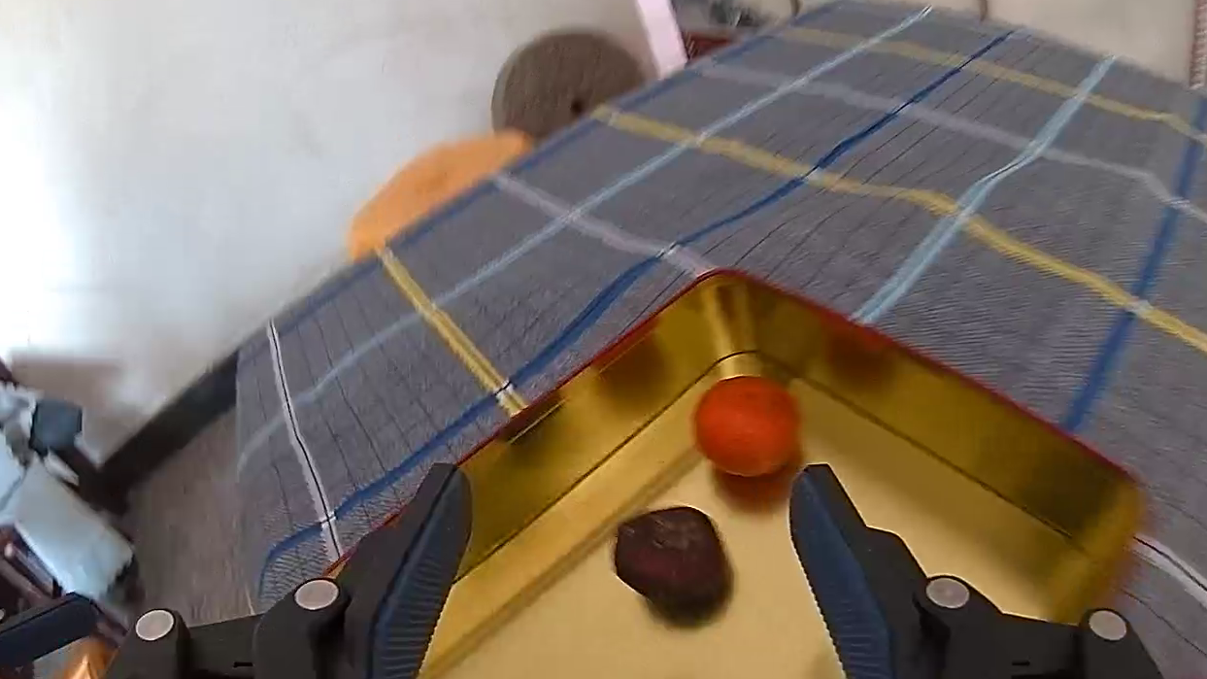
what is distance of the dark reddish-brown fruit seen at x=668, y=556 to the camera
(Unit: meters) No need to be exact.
0.17 meters.
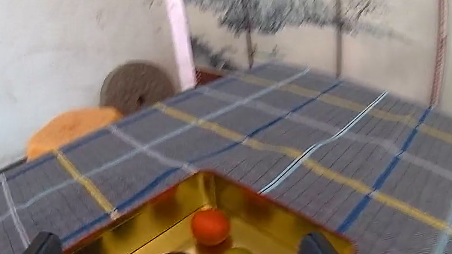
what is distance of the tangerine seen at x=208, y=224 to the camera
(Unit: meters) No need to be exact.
0.27 meters.
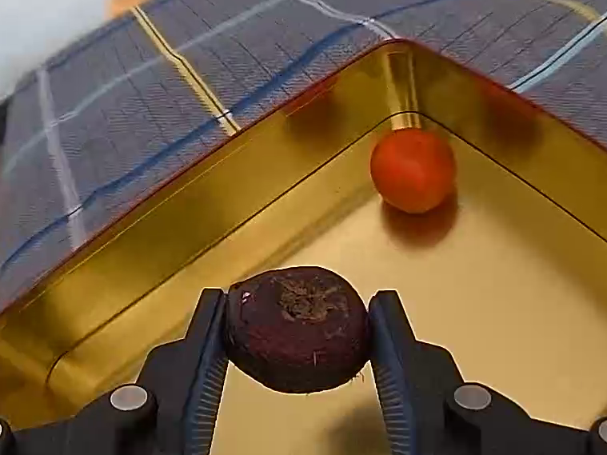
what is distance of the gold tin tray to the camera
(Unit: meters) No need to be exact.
0.17 meters.
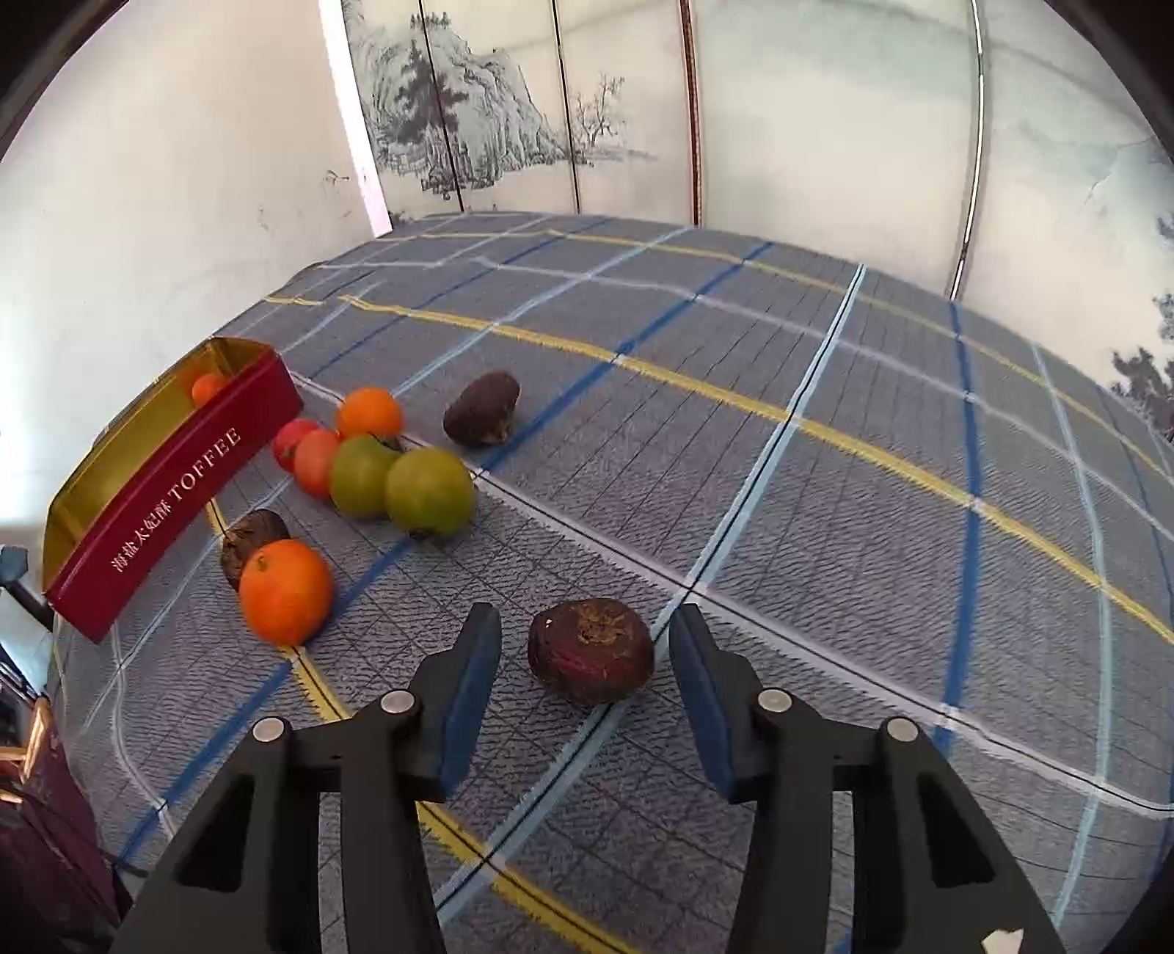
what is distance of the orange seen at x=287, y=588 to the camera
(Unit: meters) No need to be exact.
0.13 meters.
